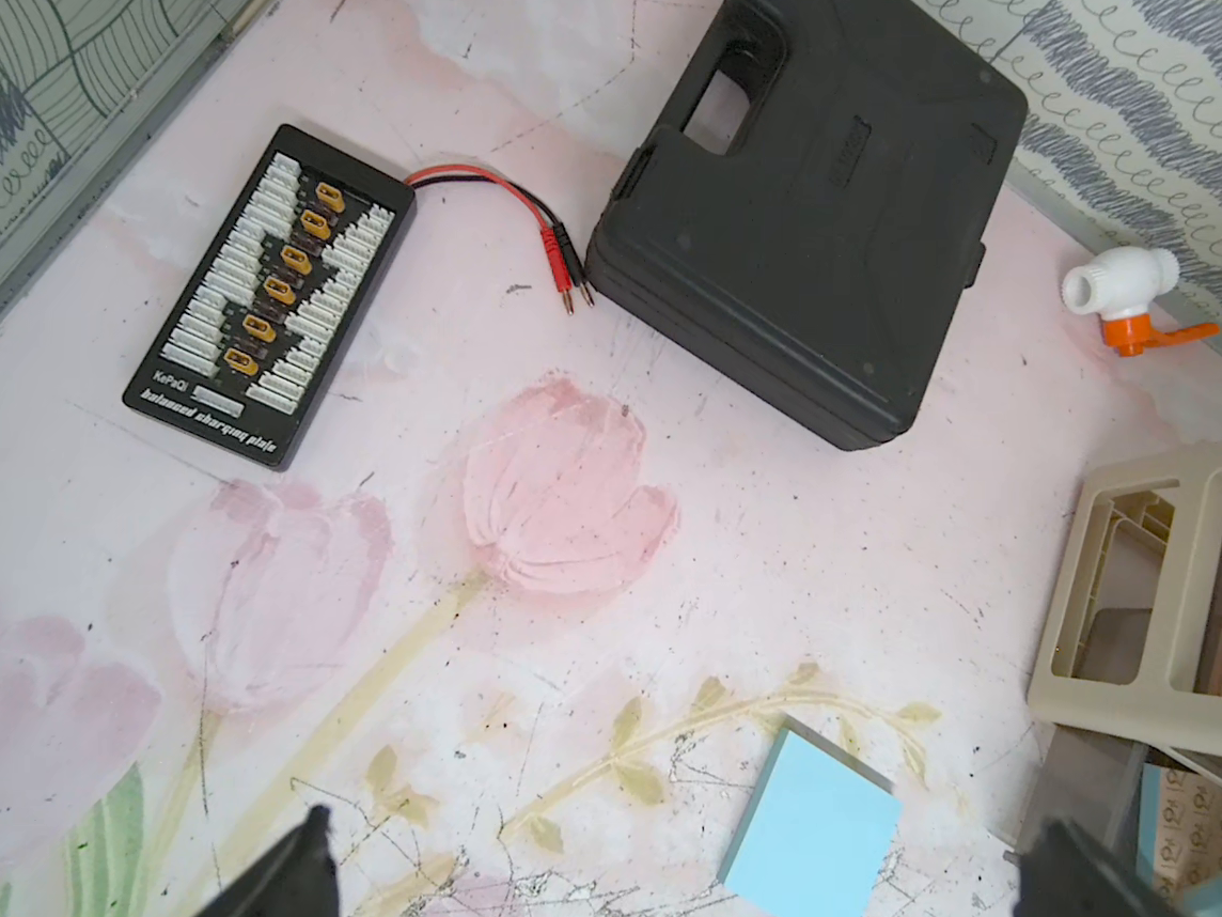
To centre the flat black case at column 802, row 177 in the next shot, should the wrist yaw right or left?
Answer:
right
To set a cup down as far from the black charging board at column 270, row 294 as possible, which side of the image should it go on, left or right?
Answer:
right
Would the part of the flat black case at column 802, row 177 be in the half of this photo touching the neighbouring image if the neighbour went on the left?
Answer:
no
